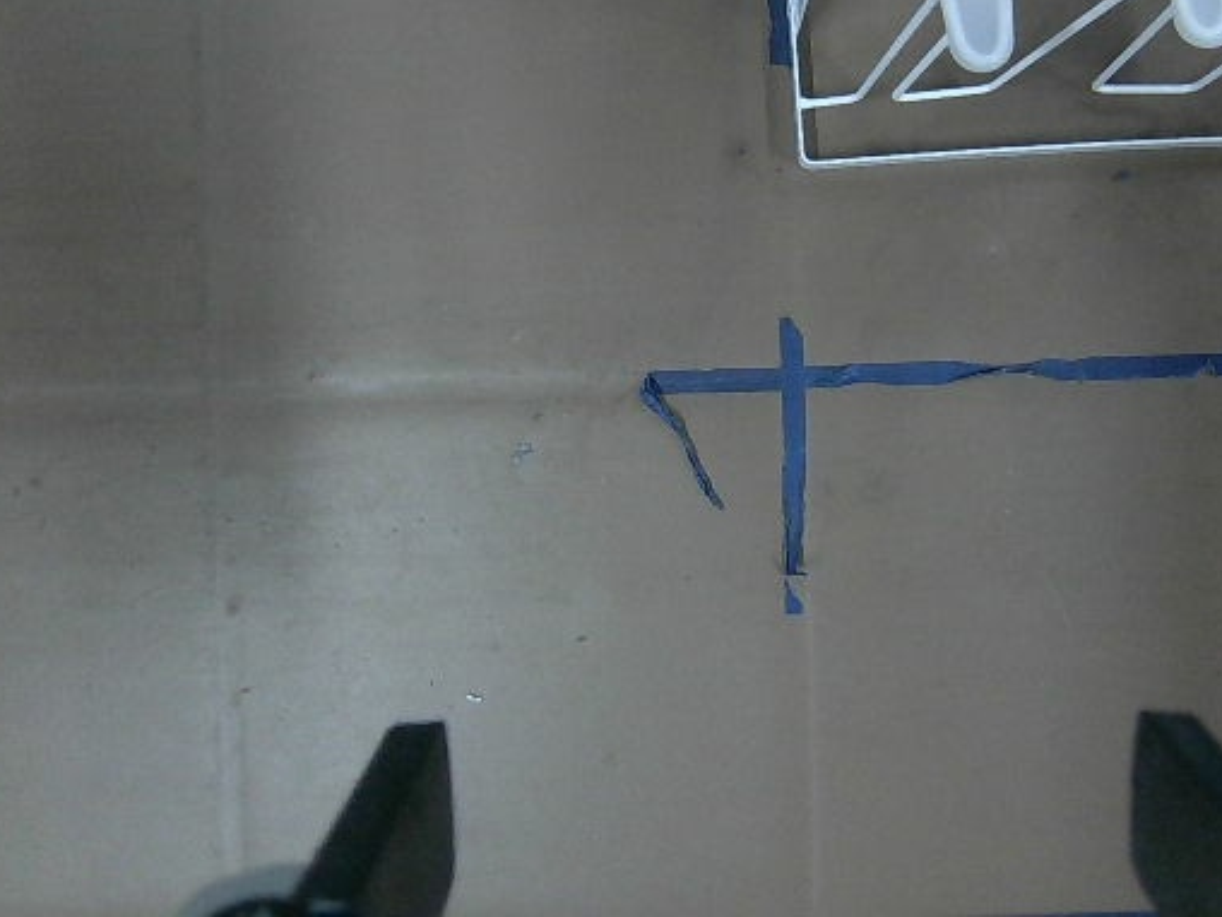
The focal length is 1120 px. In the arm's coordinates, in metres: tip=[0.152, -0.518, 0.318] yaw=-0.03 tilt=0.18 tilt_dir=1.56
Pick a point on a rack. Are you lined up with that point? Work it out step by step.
Rack: pixel (1059, 73)
Where the gripper would land: (737, 522)
Offset right in the picture ≈ 0.142 m
Offset up in the picture ≈ 0.189 m
Picture right, in the arm's axes = (cos(yaw), sin(yaw)) = (cos(-0.03), sin(-0.03)) = (1.000, -0.030)
Picture up, in the arm's axes = (-sin(yaw), cos(yaw)) = (0.030, 1.000)
Move = offset right × picture right + offset up × picture up = 0.142 × (1.000, -0.030) + 0.189 × (0.030, 1.000) = (0.148, 0.185) m
Goal = tip + move = (0.152, -0.518) + (0.148, 0.185) = (0.300, -0.333) m
Distance to move = √(0.148² + 0.185²) = 0.237 m
Lined up (within 0.02 m)? 0.237 ≥ 0.02, so no
